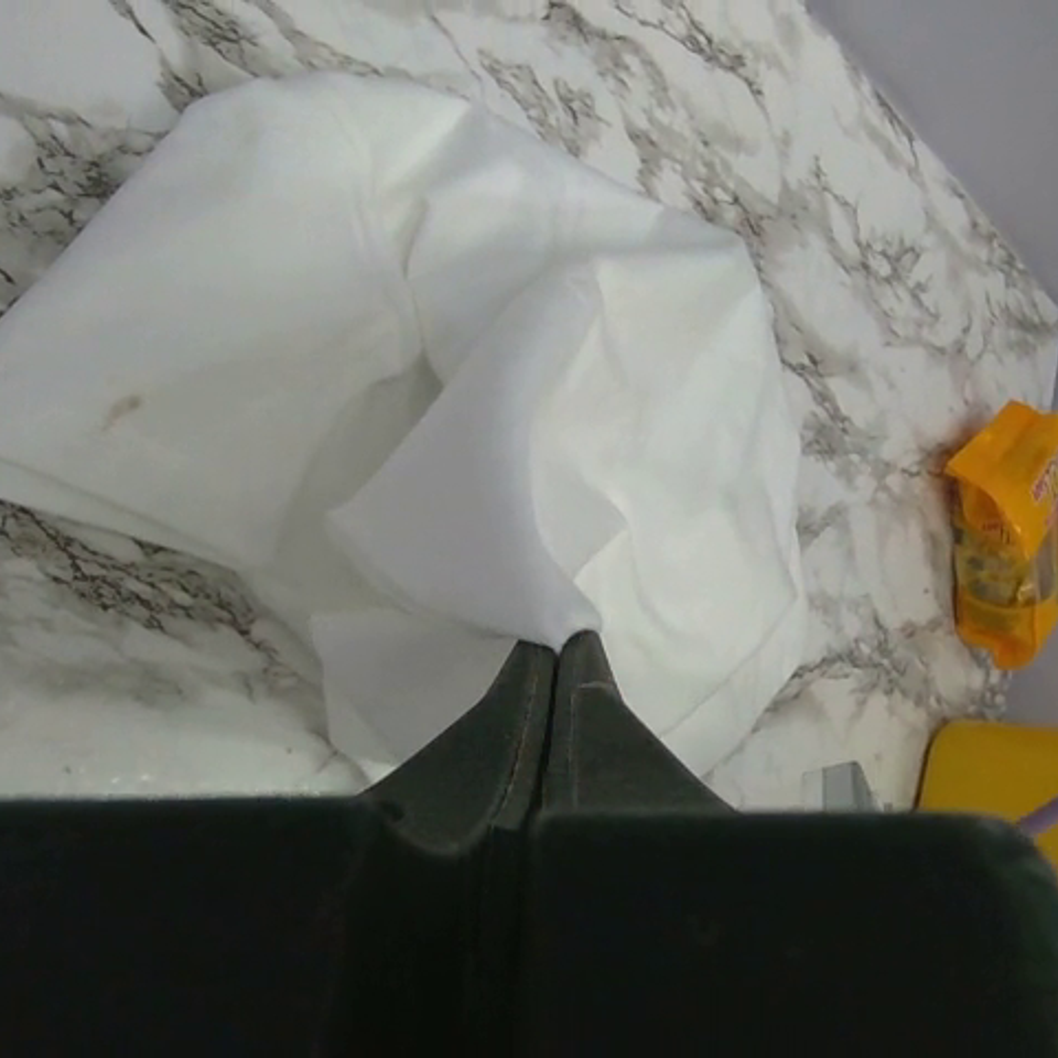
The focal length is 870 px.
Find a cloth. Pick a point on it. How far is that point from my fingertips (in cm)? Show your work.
Where the fingertips would meet: at (561, 648), depth ≈ 14.9 cm
Cloth: at (375, 358), depth ≈ 30.2 cm
Forward = object depth - fingertip depth = 30.2 - 14.9 = 15.3 cm
Right of the fingertips ≈ -7.2 cm
Down from the fingertips ≈ -8.2 cm
Straight-line distance = √(forward² + right² + down²) = √(15.3² + (-7.2)² + (-8.2)²) = 18.8 cm
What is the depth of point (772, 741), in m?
0.54
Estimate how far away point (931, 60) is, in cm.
55.2
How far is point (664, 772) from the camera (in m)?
0.09
